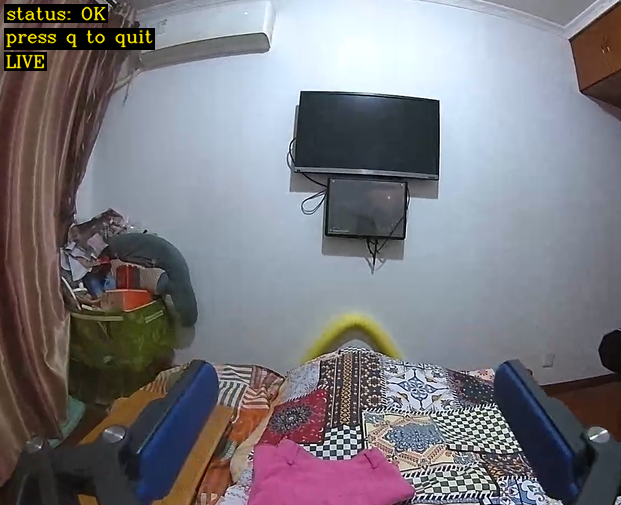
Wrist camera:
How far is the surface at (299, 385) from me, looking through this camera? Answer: Approximately 0.94 m.
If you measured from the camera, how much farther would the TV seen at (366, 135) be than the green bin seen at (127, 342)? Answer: The TV seen at (366, 135) sits 0.24 m further back.
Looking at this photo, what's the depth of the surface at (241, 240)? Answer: 1.75 m, roughly.
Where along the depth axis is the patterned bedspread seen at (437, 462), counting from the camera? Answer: Estimated at 0.52 m.
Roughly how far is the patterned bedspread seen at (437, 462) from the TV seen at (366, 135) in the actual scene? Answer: Roughly 1.46 m in a straight line.
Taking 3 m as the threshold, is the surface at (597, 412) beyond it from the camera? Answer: No
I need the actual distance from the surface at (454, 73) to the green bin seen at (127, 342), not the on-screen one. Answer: It's about 2.20 m.
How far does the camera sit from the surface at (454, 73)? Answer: The depth is 1.59 m.
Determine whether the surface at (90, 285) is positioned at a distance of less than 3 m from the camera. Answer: Yes
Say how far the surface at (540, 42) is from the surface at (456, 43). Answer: It comes to 0.66 m.
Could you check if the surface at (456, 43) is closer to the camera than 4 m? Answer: Yes
